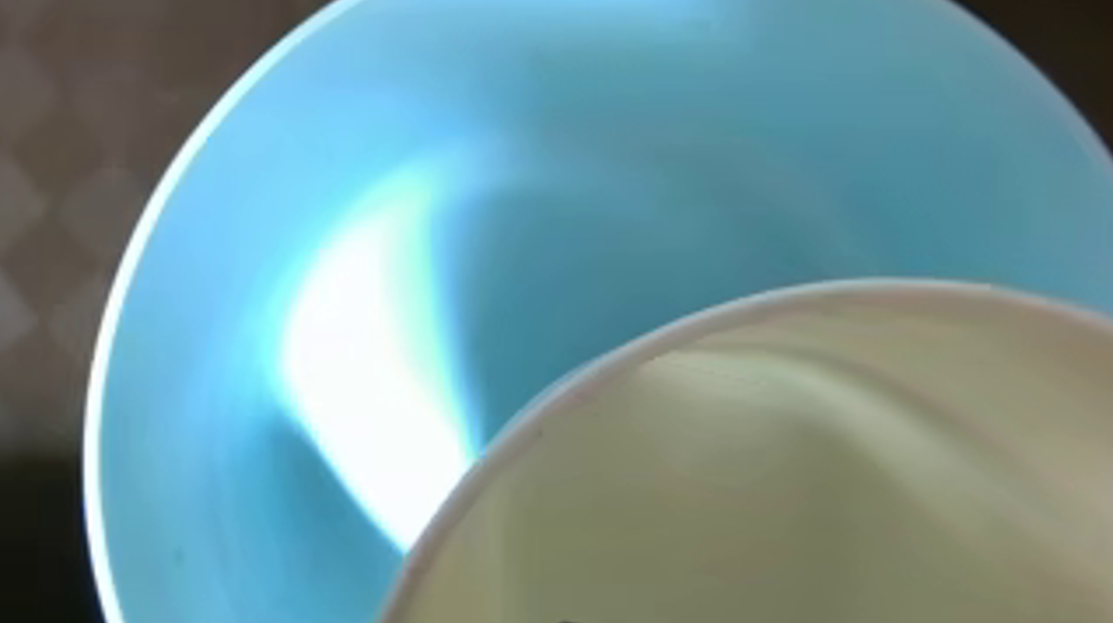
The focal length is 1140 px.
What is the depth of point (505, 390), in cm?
16.9
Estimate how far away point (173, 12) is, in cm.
17.6
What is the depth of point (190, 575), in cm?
13.8
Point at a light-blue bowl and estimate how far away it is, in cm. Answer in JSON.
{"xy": [645, 113], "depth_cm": 15.2}
